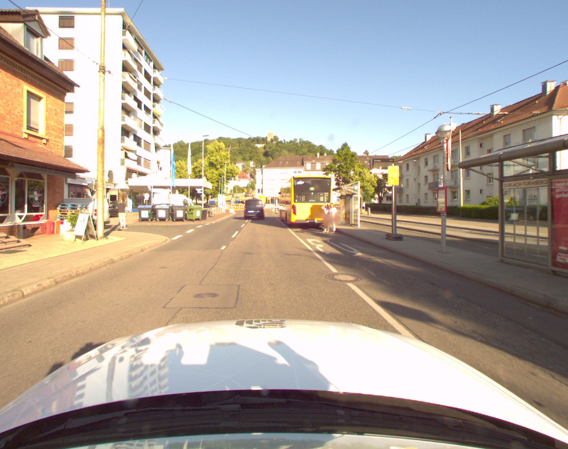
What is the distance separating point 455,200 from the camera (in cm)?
4560

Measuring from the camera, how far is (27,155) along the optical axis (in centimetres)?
1092

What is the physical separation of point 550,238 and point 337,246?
596 cm

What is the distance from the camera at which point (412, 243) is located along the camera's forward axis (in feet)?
37.0

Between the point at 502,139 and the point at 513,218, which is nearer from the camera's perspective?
the point at 513,218

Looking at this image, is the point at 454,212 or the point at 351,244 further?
the point at 454,212

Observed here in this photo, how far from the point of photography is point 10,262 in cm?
731

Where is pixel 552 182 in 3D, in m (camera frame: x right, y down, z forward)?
(5.30, -0.85, 6.60)

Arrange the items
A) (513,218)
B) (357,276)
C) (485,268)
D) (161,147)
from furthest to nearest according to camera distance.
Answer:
(161,147) > (513,218) > (485,268) > (357,276)

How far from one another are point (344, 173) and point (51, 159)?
48.8 metres

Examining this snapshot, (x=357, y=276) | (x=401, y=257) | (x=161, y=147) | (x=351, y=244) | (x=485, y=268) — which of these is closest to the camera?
(x=357, y=276)

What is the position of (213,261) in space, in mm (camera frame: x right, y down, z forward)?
(-1975, 981, 8368)

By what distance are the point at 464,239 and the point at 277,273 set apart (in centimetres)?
1071

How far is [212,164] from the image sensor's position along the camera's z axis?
60847 millimetres

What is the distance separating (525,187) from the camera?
7.33 metres

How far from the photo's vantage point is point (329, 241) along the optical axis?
42.9 ft

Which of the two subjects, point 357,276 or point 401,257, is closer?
point 357,276

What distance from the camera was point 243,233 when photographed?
16165mm

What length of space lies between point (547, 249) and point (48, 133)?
18634 mm

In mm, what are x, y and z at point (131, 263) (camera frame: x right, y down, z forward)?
(-4312, 1065, 8309)

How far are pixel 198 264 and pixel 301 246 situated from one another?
441 centimetres

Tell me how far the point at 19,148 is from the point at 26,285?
8.85 meters

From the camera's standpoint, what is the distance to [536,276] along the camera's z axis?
6.52m
